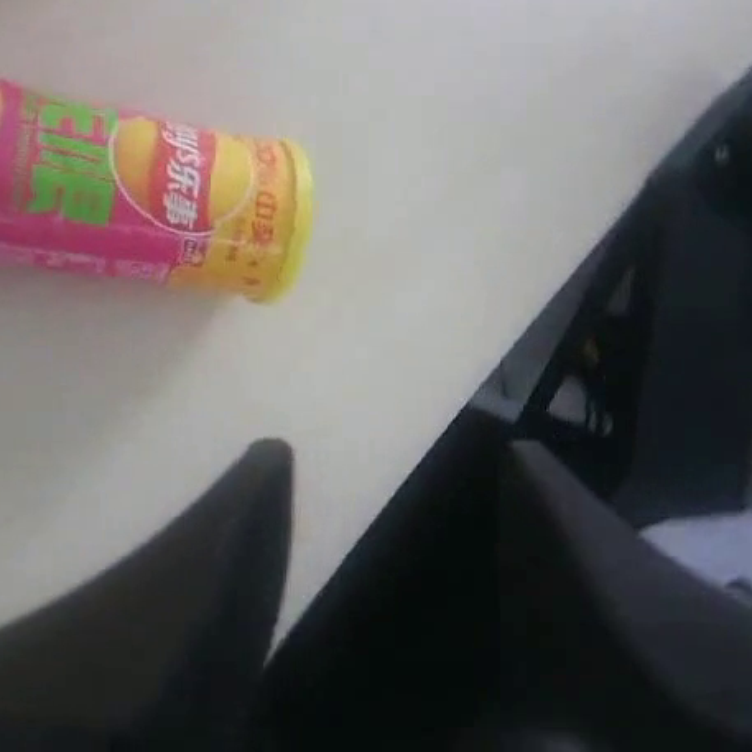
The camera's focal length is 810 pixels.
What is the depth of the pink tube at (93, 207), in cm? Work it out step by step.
Real size ≈ 5.9 cm
Edges: (84, 271), (108, 110)
Size in pixels = √((108 - 84)² + (271 - 110)²) = 163 px
Depth = focal length × real size / size in pixels = 810 × 5.9 / 163 = 29.3 cm
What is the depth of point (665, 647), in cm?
7.1
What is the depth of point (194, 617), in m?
0.088
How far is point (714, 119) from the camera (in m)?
0.527
